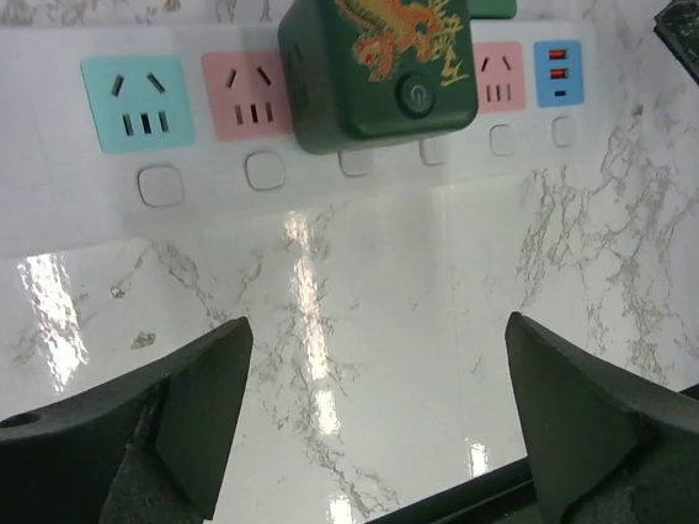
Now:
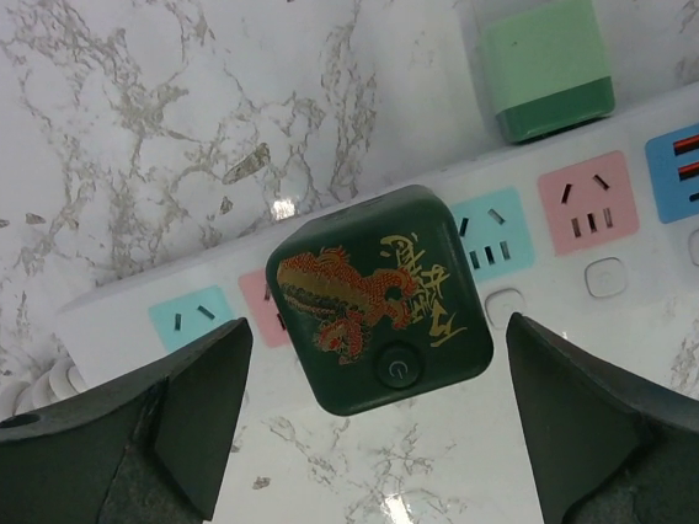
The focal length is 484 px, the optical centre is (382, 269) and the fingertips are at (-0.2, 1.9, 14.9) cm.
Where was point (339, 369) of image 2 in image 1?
[367, 84]
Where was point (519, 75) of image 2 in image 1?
out of view
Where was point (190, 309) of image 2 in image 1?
[137, 74]
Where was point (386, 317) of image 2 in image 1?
[413, 47]
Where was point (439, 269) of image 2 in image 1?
[457, 20]
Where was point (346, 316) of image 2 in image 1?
[383, 36]
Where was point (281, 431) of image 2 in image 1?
[182, 275]
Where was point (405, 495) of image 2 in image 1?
[303, 358]
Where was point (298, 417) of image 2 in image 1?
[207, 258]
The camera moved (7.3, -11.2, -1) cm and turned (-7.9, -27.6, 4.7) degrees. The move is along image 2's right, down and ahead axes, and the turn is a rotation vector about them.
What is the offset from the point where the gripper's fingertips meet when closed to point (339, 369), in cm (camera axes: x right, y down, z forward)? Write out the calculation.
Match in image 1: (367, 84)
Lens distortion: small
Without the rotation = (367, 84) rotated by (7.9, 27.6, -4.7) degrees = (602, -32)
Shift in y = -32 - 369 = -401 px
Pixels from centre = -32 - 269 = -301 px
Depth = (focal length * move down - pixels from centre * move ahead) / shift = (484 * (-11.2) - (-301) * (-1)) / (-401) = (-5420.8 - 301) / (-401) = -5721.8 / (-401) = 14.3 cm
Right of the camera = (x - centre x) * depth / focal length = (339 - 382) * 14.3 / 484 = -1.3 cm
Down from the camera = (y - centre y) * depth / focal length = (369 - 269) * 14.3 / 484 = 3.0 cm
Offset = (right, down, depth) - fingertips = (-1.3, 3.0, 14.3) - (-0.2, 1.9, 14.9) = (-1.1, 1.1, -0.6) cm
Would closing now pinch that exact spot? yes
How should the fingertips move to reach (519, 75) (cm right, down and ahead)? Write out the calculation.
Match in image 1: out of view, so can't triangulate
Depth ~ 17.8 cm
Right of the camera = (x - centre x) * depth / focal length = (519 - 382) * 17.8 / 484 = 5.0 cm
Down from the camera = (y - centre y) * depth / focal length = (75 - 269) * 17.8 / 484 = -7.1 cm
Offset = (right, down, depth) - fingertips = (5.0, -7.1, 17.8) - (-0.2, 1.9, 14.9) = (5.2, -9.0, 2.9) cm
Would closing now pinch that exact spot? no
